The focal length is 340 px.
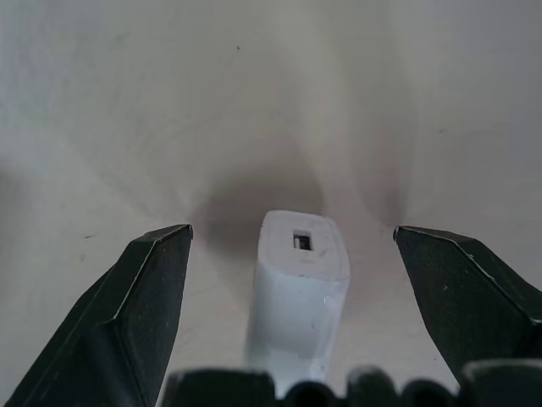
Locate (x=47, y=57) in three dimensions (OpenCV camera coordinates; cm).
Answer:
(-6.1, -4.0, 9.2)

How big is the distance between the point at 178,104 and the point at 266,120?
2.6 cm

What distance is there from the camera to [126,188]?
0.344ft

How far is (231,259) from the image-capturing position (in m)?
0.113

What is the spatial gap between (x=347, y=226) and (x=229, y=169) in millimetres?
41

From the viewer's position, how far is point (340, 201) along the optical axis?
105 mm

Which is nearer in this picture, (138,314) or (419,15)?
(138,314)

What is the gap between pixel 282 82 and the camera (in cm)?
9.4

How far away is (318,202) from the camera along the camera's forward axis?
105 millimetres

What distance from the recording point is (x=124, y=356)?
2.38 inches

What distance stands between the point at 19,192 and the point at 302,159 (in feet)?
0.296

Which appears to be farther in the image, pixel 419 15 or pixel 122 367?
pixel 419 15

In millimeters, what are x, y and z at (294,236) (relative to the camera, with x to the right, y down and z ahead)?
(7, 9, 88)

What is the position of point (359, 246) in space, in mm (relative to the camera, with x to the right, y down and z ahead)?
(30, 14, 108)

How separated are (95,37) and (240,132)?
0.047m

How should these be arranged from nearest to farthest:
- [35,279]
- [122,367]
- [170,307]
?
1. [122,367]
2. [170,307]
3. [35,279]

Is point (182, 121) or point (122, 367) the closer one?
point (122, 367)

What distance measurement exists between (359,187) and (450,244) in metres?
0.033

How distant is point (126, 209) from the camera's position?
108 millimetres

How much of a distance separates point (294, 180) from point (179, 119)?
0.038 metres

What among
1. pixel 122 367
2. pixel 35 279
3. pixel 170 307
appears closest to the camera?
pixel 122 367

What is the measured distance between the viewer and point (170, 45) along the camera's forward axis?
0.091m

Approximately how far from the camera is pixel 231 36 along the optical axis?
0.295 feet
